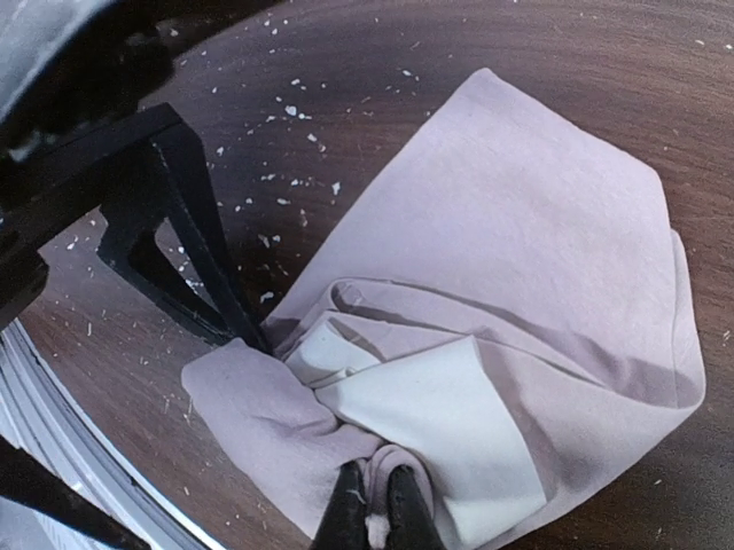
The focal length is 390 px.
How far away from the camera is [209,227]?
11.1cm

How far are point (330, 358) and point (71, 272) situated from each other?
0.728 feet

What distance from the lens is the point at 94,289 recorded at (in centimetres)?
19.3

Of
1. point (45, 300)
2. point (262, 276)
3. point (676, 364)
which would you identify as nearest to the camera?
point (676, 364)

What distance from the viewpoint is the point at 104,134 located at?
0.08 meters

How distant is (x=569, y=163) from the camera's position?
0.330 feet

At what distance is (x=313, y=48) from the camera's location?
0.15 m

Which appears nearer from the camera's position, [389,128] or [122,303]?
[389,128]

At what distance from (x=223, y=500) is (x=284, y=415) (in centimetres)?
7.7

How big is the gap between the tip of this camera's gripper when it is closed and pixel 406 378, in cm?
2.9

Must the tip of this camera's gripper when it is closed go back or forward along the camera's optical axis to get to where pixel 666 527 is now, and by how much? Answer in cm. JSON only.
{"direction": "back", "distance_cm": 2.0}

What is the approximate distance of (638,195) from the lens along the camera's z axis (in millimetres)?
91

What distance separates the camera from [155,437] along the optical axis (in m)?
0.15

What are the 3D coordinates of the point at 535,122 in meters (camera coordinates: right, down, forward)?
(0.050, -0.046, 0.107)

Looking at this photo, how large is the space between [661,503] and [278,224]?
0.16 meters

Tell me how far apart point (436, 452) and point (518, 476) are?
0.02 metres

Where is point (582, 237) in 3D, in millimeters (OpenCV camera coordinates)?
(58, -9, 96)

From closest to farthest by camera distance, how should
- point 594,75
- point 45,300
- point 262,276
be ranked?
point 594,75 < point 262,276 < point 45,300

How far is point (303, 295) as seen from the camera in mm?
129

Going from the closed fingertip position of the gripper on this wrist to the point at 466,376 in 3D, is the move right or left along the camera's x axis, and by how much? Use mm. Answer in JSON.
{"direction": "right", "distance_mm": 21}

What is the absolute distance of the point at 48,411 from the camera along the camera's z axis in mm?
209

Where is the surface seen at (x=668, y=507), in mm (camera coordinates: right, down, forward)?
(83, 66, 74)

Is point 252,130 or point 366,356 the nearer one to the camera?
point 366,356

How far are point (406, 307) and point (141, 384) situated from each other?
0.14 meters

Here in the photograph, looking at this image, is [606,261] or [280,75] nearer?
[606,261]

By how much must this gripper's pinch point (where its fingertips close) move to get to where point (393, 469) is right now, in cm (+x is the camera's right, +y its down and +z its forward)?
(0.4, -0.7, -0.6)

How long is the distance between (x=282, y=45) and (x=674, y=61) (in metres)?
0.17
